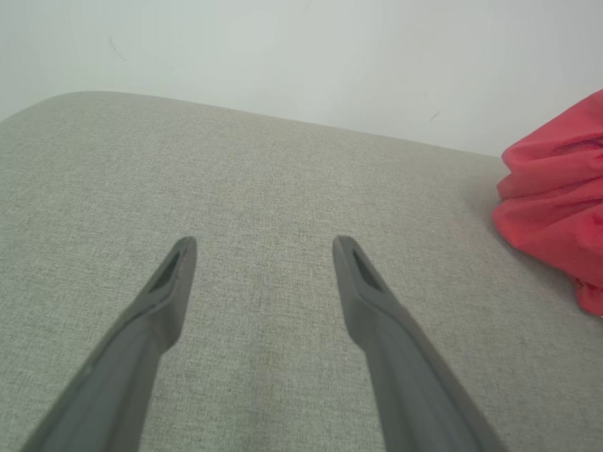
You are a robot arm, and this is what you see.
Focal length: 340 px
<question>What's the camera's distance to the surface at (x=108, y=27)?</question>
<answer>53.0 cm</answer>
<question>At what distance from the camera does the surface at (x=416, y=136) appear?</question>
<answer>67.5 cm</answer>
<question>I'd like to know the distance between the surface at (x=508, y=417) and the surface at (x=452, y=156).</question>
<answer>33.9 cm</answer>
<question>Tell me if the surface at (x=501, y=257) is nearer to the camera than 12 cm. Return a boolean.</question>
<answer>false</answer>
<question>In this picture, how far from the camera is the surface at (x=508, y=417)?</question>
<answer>19.7 cm</answer>
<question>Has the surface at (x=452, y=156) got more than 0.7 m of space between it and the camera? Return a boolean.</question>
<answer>false</answer>
